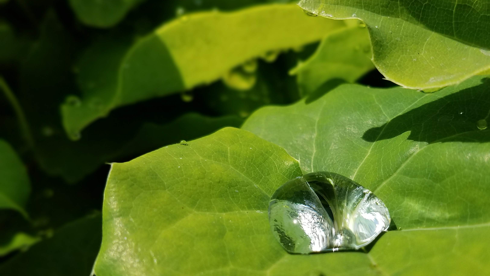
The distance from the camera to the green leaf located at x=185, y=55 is 0.073 m.
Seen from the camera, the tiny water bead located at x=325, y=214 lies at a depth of 0.057 m.
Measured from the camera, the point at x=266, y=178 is 0.058 m away.
